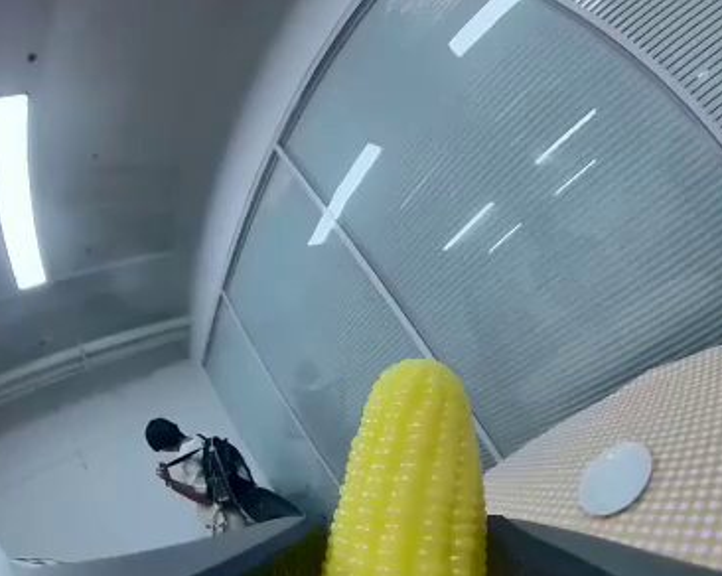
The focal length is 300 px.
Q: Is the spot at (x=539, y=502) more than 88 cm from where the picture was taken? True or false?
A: false
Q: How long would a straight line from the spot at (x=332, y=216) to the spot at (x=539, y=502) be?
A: about 120.5 cm
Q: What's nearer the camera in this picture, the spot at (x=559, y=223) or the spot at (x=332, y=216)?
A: the spot at (x=559, y=223)
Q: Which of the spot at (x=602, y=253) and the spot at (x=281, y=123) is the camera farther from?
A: the spot at (x=281, y=123)
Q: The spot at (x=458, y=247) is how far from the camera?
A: about 93.1 cm
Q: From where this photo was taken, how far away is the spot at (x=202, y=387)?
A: about 260.1 cm
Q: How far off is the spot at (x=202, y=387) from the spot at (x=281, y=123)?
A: about 233.9 cm
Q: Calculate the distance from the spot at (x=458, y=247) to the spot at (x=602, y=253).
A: about 42.0 cm
